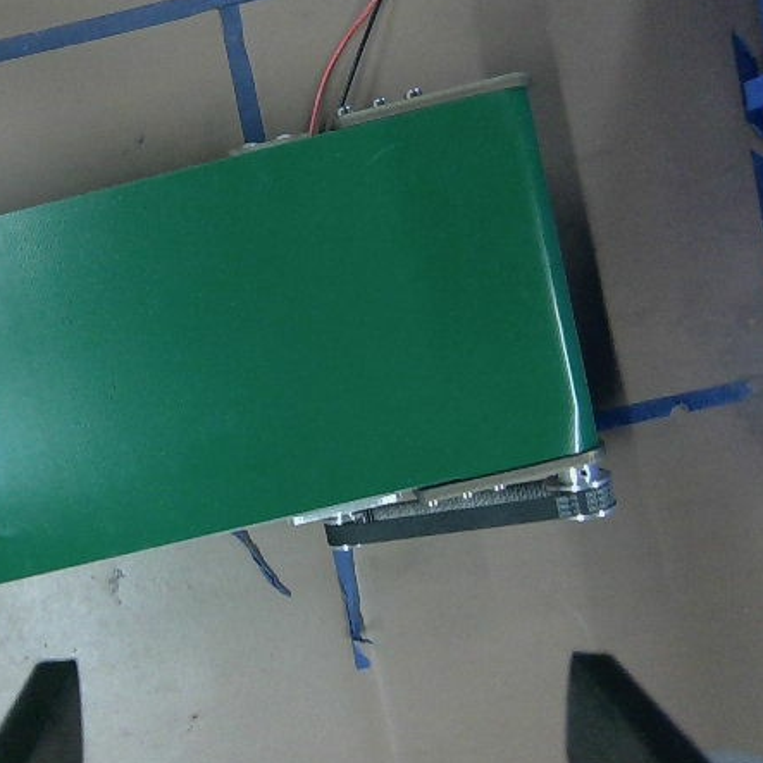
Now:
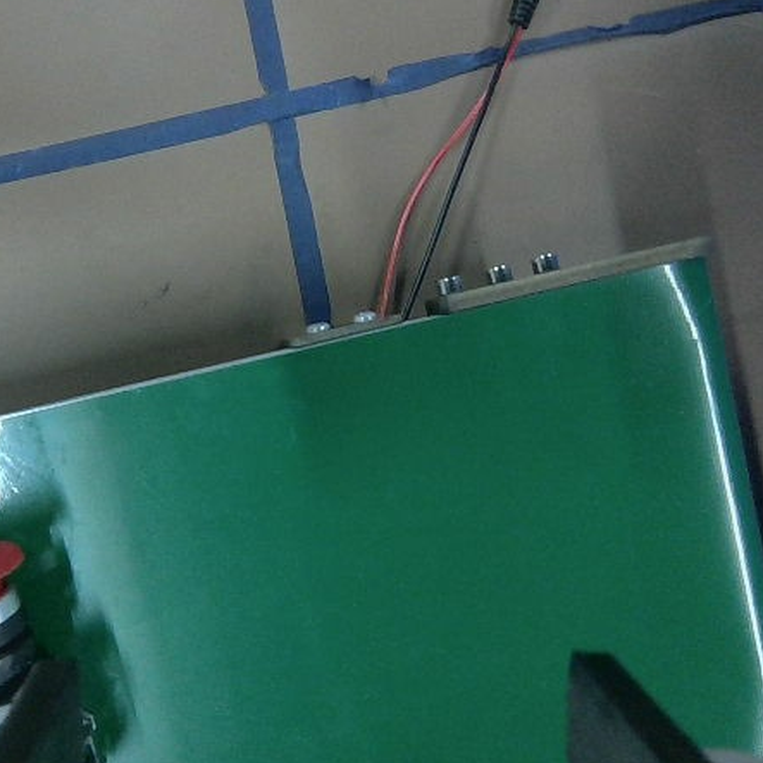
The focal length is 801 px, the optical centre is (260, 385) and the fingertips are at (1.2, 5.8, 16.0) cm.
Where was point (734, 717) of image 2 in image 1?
[551, 425]
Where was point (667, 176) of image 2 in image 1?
[524, 45]
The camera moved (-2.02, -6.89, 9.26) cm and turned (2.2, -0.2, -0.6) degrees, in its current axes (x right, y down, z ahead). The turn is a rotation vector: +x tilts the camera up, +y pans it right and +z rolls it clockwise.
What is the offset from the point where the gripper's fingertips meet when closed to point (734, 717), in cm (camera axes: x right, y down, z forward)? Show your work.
Match in image 1: (551, 425)
Lens distortion: small
With the camera's turn undone = (551, 425) rotated by (-2.2, 0.2, 0.6) degrees = (554, 459)
Disparity in y = 459 - 717 = -258 px
Pixels from centre = 459 - 385 = 74 px
Depth = (focal length * move down - pixels from centre * move ahead) / disparity = (801 * (-6.89) - 74 * 9.26) / (-258) = (-5518.89 - 685.24) / (-258) = -6204.13 / (-258) = 24.0 cm
Right of the camera = (x - centre x) * depth / focal length = (734 - 260) * 24.0 / 801 = 14.2 cm
Down from the camera = (y - centre y) * depth / focal length = (717 - 385) * 24.0 / 801 = 9.9 cm
Offset = (right, down, depth) - fingertips = (14.2, 9.9, 24.0) - (1.2, 5.8, 16.0) = (13.0, 4.1, 8.0) cm
Between the fingers? no
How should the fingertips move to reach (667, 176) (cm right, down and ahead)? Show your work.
Match in image 1: (524, 45)
Lens distortion: small
With the camera's turn undone = (524, 45) rotated by (-2.2, 0.2, 0.6) degrees = (526, 83)
Disparity in x = 526 - 667 = -141 px
Pixels from centre = 526 - 260 = 266 px
Depth = (focal length * move right - pixels from centre * move ahead) / disparity = (801 * (-2.02) - 266 * 9.26) / (-141) = (-1618.02 - 2463.16) / (-141) = -4081.18 / (-141) = 28.9 cm
Right of the camera = (x - centre x) * depth / focal length = (667 - 260) * 28.9 / 801 = 14.7 cm
Down from the camera = (y - centre y) * depth / focal length = (176 - 385) * 28.9 / 801 = -7.5 cm
Offset = (right, down, depth) - fingertips = (14.7, -7.5, 28.9) - (1.2, 5.8, 16.0) = (13.5, -13.3, 12.9) cm
Between the fingers? no
